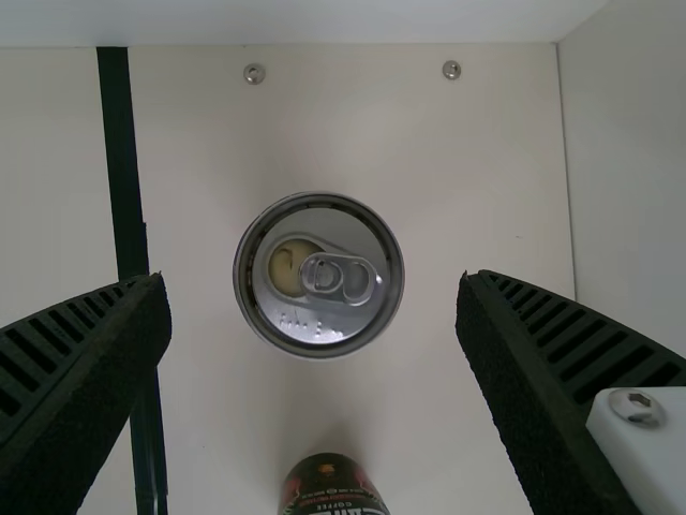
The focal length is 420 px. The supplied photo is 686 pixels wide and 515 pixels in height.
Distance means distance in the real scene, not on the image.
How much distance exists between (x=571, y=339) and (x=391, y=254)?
0.068 m

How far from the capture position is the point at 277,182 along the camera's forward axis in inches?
11.15

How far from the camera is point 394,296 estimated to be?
14.1 centimetres

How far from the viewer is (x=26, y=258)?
0.261 meters

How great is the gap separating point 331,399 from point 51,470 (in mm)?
235

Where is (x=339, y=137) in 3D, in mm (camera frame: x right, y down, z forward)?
(-3, -82, 289)

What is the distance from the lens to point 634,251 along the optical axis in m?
0.265

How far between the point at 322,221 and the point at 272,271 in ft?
0.074

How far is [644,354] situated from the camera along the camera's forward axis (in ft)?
0.249

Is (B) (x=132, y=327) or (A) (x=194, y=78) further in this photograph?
(A) (x=194, y=78)

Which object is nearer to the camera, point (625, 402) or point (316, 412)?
point (625, 402)

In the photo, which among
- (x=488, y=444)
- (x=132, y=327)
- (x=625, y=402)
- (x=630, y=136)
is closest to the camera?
(x=625, y=402)

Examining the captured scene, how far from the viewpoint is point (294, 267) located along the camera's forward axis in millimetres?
136

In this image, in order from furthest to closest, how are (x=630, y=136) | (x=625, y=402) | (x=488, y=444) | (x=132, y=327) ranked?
(x=488, y=444) > (x=630, y=136) > (x=132, y=327) > (x=625, y=402)

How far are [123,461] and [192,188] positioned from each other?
182 millimetres

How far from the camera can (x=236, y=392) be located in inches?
10.98

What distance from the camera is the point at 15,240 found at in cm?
26.0

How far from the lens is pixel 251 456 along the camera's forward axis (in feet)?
0.919

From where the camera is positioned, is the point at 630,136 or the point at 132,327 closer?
the point at 132,327

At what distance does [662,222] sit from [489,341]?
0.219 meters

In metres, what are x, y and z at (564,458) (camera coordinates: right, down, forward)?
(0.033, 0.030, 0.062)

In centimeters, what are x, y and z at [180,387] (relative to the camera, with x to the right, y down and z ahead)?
(-10.7, 8.5, 27.4)
